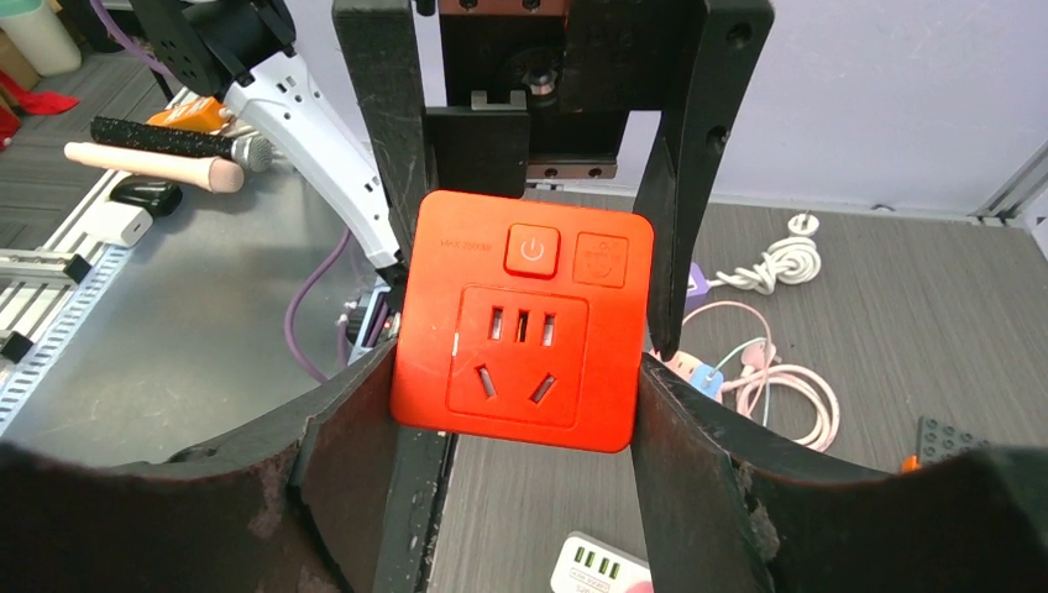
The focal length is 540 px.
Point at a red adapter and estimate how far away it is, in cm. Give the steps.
Location: (522, 321)
Edges: (404, 306), (642, 336)
Size in pixels = √((642 - 404)² + (336 - 306)²) = 240 px
True size ≈ 5.8 cm
Distance = focal length · true size / size in pixels = 540 · 5.8 / 240 = 13.1 cm
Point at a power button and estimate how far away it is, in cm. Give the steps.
Location: (533, 243)
Edges: (506, 247), (557, 254)
Size in pixels = √((557 - 506)² + (254 - 247)²) = 51 px
True size ≈ 1.2 cm
Distance = focal length · true size / size in pixels = 540 · 1.2 / 51 = 12.7 cm
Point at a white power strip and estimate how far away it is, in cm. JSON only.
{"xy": [598, 568], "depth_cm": 44.5}
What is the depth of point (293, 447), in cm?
7.8
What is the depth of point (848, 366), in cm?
59.7
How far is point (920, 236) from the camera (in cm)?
70.9
